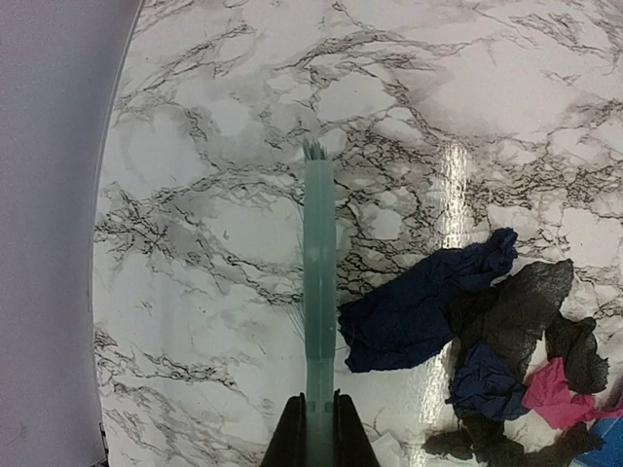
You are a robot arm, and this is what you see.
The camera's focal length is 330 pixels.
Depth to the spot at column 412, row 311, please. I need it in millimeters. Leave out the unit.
203
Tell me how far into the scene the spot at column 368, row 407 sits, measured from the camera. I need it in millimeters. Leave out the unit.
217
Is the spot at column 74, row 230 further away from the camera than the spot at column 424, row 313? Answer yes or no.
Yes.
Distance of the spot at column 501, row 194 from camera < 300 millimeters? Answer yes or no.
Yes.
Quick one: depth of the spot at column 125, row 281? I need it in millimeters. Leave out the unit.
280
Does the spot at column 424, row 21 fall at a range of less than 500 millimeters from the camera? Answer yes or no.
Yes.
